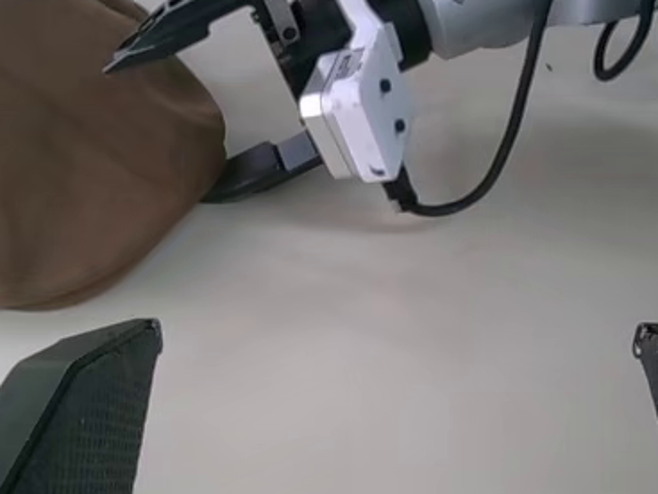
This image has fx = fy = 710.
Query: Depth of the surface at x=340, y=45 from the viewer? Roughly is fine.
Result: about 12 inches
Query: Give me the range from the camera to the surface at x=201, y=201. Roughly is fine.
Result: about 14 inches
Query: Camera distance of the surface at x=142, y=308? Roughly is fine.
Result: about 13 inches
